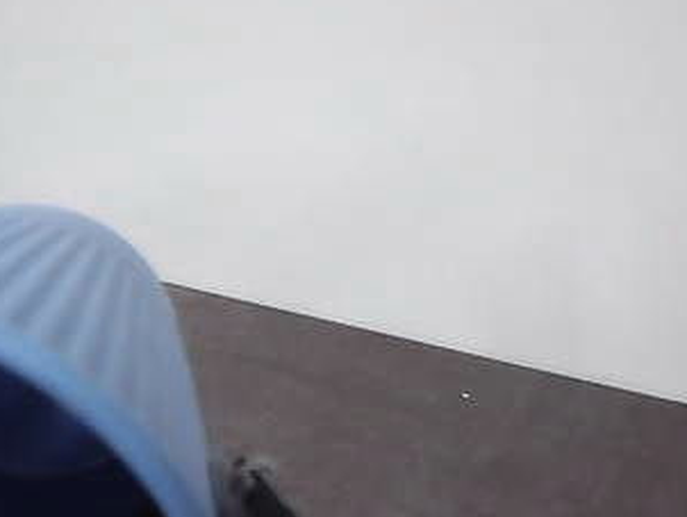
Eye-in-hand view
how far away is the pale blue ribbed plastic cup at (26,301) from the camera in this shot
Looks like 10.7 cm.
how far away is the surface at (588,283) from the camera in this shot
Looks like 79.1 cm.
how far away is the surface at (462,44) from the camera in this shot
Looks like 74.0 cm.
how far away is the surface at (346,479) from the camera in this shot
Looks like 72.3 cm.
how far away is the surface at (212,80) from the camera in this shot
Looks like 83.7 cm.
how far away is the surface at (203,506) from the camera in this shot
Looks like 9.6 cm.
